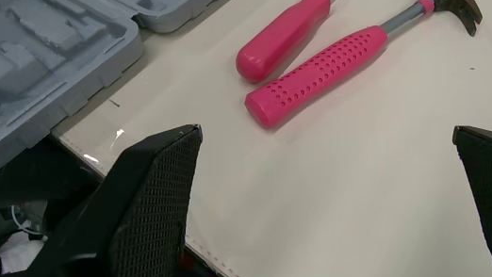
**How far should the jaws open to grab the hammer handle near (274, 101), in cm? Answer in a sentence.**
Measured across, the hammer handle near (274, 101) comes to 1.9 centimetres.

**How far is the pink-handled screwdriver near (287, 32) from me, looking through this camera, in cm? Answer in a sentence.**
Relative to the camera, the pink-handled screwdriver near (287, 32) sits at a depth of 22.7 centimetres.

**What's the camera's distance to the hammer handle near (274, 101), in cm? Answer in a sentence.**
Measured from the camera, the hammer handle near (274, 101) is 20.0 centimetres away.

